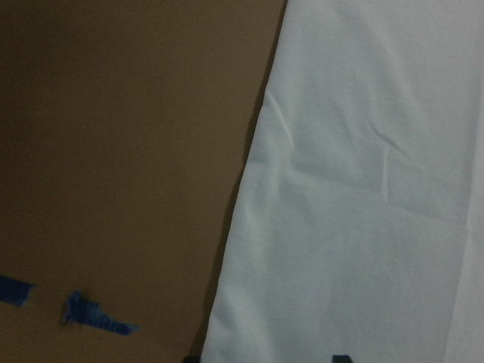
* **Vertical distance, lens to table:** 0.18 meters
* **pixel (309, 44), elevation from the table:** 0.00 meters
